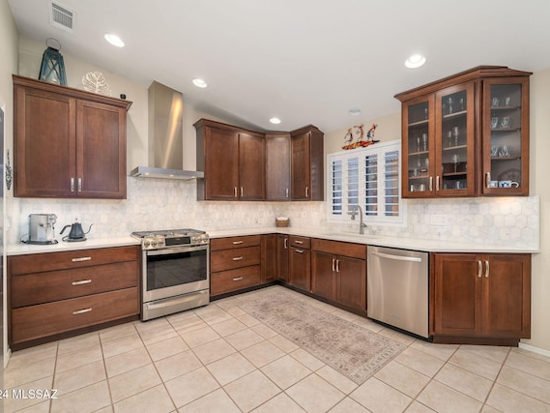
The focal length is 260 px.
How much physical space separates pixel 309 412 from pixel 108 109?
3.51 metres

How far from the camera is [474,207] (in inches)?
106

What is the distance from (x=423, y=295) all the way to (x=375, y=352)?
0.71 meters

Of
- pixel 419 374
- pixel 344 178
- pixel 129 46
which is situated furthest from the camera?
pixel 344 178

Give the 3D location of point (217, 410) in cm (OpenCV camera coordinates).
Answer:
(-37, 131, 171)

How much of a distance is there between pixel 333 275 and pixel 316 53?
8.23ft

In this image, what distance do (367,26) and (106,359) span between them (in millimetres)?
3549

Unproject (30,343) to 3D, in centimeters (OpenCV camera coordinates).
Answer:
(-222, 125, 247)

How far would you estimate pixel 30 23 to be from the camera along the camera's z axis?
2717 mm

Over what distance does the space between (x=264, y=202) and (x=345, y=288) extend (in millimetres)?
2255

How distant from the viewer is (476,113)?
7.88ft

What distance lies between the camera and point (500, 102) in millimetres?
2395

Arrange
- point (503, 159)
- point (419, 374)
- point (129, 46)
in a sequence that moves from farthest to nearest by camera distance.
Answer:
point (129, 46) → point (503, 159) → point (419, 374)

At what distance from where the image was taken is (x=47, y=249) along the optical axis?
2.50 meters

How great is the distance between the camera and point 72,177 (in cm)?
286

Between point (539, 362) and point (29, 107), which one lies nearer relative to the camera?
point (539, 362)

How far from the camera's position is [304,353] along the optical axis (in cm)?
234

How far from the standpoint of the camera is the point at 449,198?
285cm

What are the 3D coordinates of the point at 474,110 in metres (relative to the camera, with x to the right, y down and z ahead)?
(1.86, -0.89, 2.41)

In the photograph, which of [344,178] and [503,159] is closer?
[503,159]

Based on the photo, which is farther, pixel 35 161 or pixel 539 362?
pixel 35 161

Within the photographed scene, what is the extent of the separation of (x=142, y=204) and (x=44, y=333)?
167 centimetres

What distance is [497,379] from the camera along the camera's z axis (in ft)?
6.37
